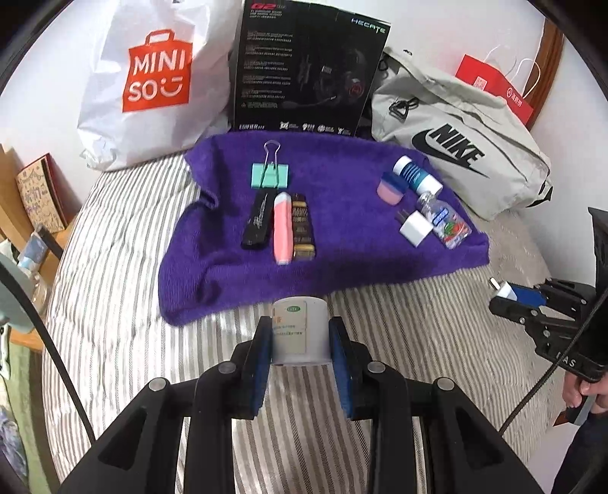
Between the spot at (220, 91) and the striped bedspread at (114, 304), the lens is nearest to the striped bedspread at (114, 304).
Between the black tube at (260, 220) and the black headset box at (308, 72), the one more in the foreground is the black tube.
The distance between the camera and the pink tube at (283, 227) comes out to 20.9 cm.
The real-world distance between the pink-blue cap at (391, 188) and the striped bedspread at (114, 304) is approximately 32.5 cm.
